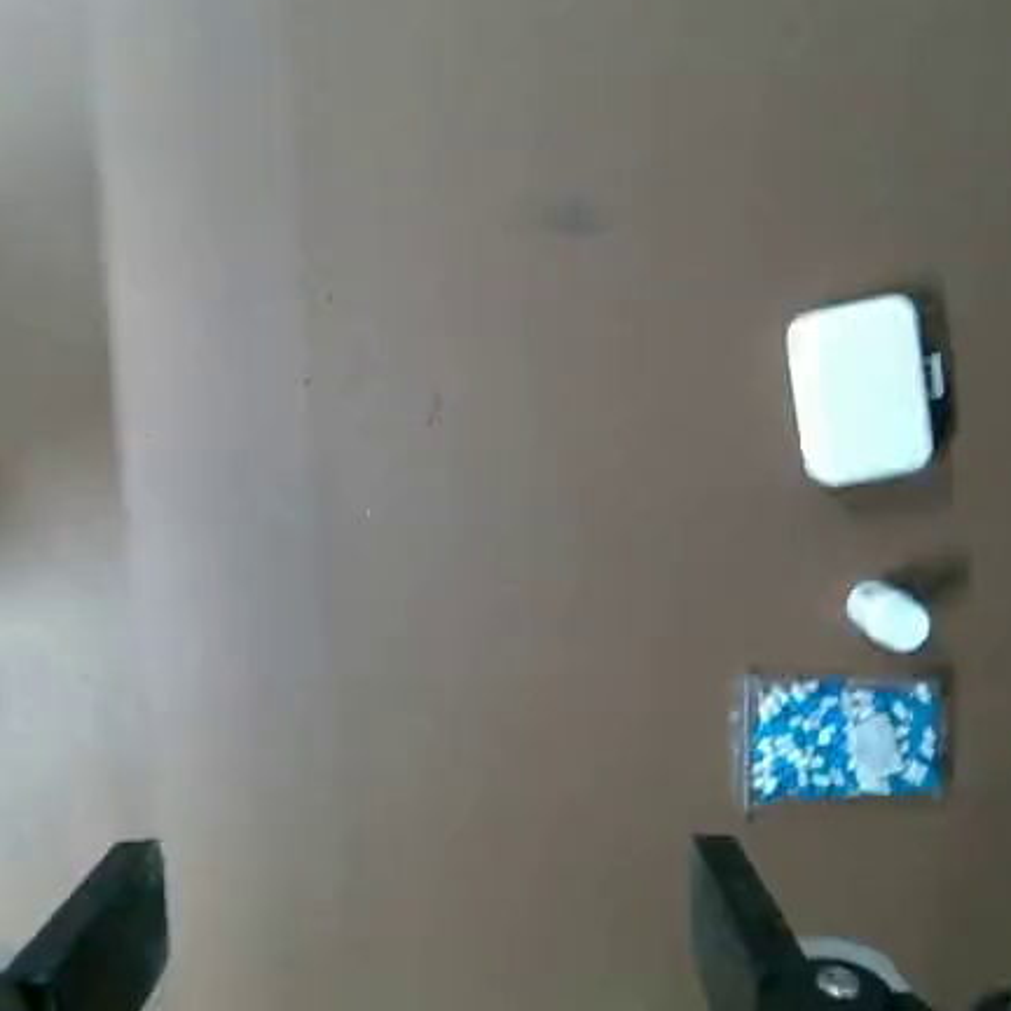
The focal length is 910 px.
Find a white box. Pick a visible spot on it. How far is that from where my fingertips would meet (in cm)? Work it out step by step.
Where the fingertips would meet: pixel (435, 845), depth ≈ 15.6 cm
White box: pixel (857, 391), depth ≈ 55.4 cm
Forward = object depth - fingertip depth = 55.4 - 15.6 = 39.8 cm
Right of the fingertips ≈ 23.7 cm
Down from the fingertips ≈ -13.8 cm
Distance = √(forward² + right² + down²) = √(39.8² + 23.7² + (-13.8)²) = 48.3 cm
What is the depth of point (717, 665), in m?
0.62
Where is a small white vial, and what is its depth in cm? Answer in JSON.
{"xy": [888, 611], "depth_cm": 56.8}
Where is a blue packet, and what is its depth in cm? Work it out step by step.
Pixel: (848, 738)
Edges: (736, 743), (948, 743)
Size in the image = 948 - 736 = 212 px
True size ≈ 14.4 cm
Depth = focal length · true size / size in the image = 910 · 14.4 / 212 = 61.8 cm
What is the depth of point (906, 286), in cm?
57.4
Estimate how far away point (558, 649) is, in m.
0.62
